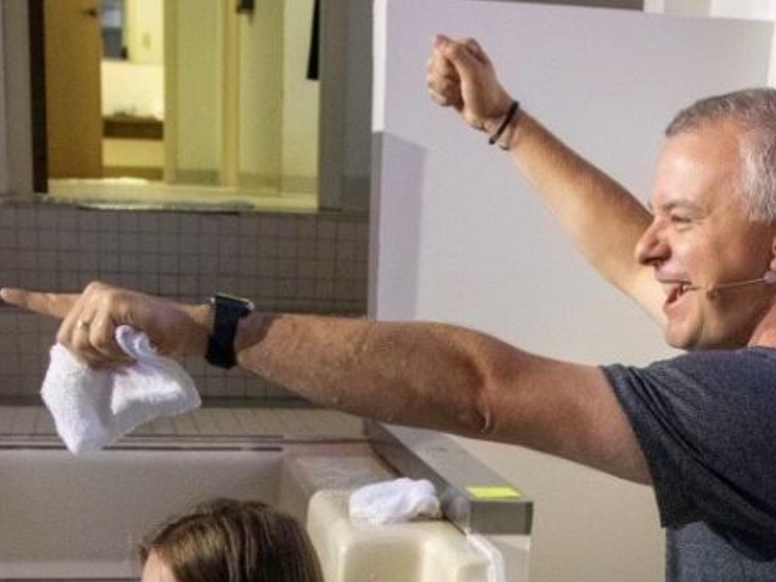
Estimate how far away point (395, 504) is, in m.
2.211
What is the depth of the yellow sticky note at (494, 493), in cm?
215.4
